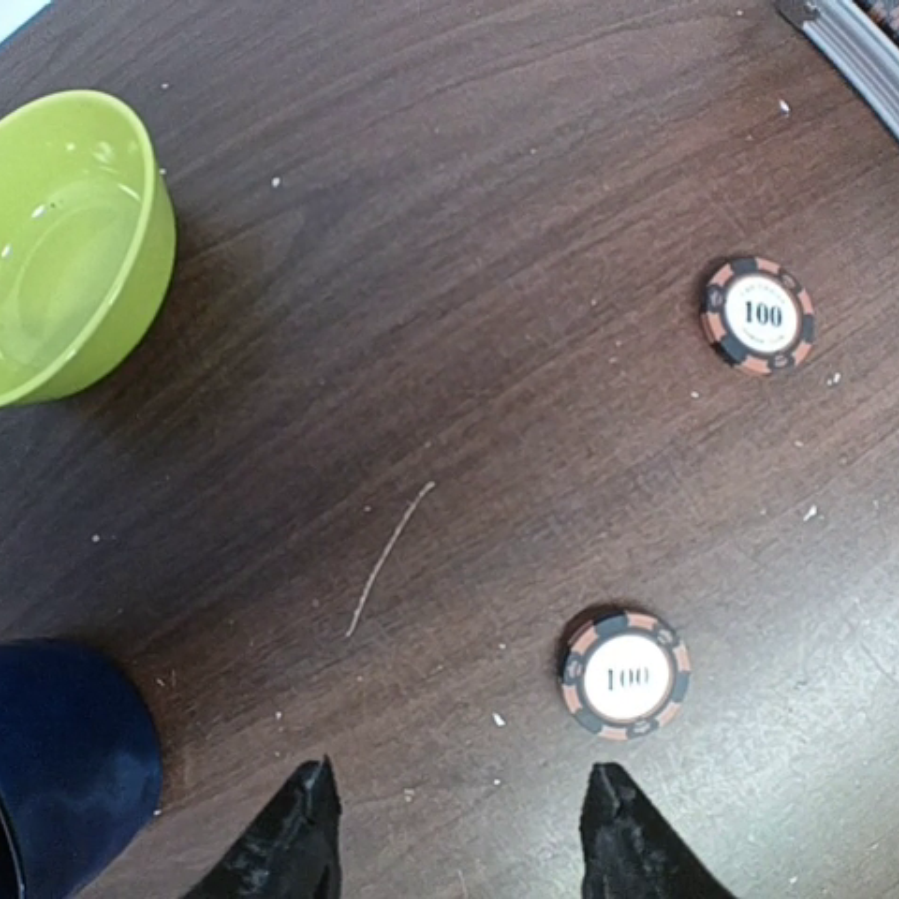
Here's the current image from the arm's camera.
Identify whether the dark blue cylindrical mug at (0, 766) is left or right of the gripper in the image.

left

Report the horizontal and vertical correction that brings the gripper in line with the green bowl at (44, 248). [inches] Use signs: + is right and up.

-6.4, +3.2

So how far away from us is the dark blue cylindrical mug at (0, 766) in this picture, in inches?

4.4

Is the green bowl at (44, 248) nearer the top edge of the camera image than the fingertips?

yes

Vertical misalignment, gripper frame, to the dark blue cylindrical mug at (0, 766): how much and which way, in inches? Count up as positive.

-1.0

